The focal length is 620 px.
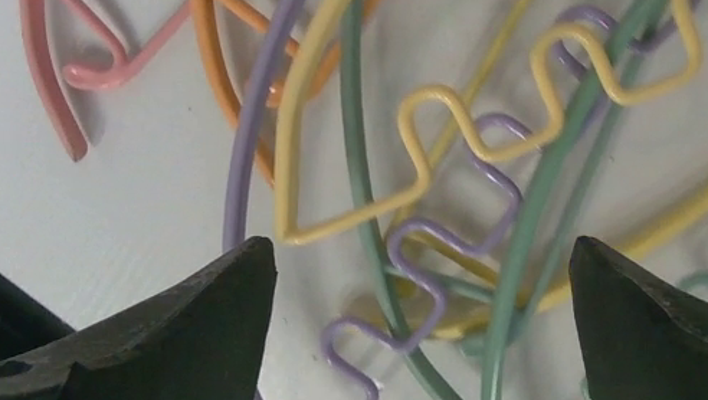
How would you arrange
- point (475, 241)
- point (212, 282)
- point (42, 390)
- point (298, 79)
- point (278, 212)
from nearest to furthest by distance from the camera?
1. point (42, 390)
2. point (212, 282)
3. point (298, 79)
4. point (278, 212)
5. point (475, 241)

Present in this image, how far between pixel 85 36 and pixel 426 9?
14.6cm

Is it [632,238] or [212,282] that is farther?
[632,238]

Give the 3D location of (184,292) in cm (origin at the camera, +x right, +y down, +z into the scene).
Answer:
(-2.8, 1.6, 11.0)

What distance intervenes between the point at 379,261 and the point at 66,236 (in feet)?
0.48

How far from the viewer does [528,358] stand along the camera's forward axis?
0.26m

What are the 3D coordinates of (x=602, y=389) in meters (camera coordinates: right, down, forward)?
(0.050, 0.038, 0.120)

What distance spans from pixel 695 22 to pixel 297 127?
0.15 metres

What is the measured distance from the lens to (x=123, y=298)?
298mm

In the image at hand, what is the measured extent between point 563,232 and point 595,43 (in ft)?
0.24

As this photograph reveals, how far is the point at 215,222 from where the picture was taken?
0.910 feet

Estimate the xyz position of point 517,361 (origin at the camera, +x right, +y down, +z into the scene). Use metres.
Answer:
(0.069, 0.068, 0.256)

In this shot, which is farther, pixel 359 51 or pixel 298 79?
pixel 359 51

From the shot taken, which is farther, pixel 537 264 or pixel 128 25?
pixel 128 25

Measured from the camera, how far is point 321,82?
247 mm

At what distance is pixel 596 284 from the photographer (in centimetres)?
12.2

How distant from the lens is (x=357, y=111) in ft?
0.79

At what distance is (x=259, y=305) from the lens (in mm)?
140

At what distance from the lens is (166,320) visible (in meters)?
0.10

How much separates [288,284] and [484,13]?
13.9 centimetres

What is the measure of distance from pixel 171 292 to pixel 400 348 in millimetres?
158

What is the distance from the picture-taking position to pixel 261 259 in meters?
0.14

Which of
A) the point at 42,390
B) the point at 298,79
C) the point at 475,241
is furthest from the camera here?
the point at 475,241
